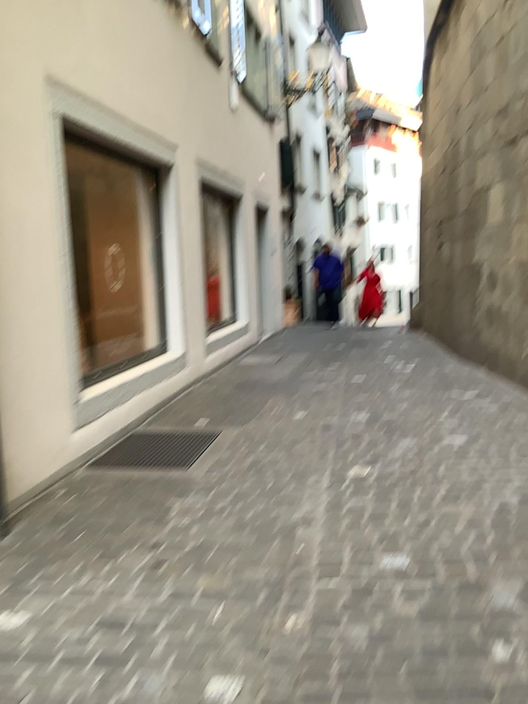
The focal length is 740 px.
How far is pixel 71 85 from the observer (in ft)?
15.0

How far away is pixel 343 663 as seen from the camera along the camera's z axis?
2.20m

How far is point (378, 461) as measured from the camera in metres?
4.23

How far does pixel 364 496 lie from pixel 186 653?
1.56 meters

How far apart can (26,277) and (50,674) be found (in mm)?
2254

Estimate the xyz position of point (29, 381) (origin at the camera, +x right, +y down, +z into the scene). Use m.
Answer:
(-1.22, 0.15, 3.85)

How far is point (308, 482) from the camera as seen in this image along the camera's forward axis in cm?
393

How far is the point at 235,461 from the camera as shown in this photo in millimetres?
4400

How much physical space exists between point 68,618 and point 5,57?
2.69m

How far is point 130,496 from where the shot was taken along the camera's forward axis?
379 cm

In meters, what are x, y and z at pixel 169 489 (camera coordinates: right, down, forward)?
(-0.50, 0.72, 3.90)

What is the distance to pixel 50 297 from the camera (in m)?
4.11

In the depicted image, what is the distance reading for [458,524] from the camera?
320 cm

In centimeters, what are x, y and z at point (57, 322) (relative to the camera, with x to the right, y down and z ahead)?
(-116, -17, 416)

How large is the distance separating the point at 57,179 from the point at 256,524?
92.8 inches

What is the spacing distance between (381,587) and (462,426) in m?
2.39

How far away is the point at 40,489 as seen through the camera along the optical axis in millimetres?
3869
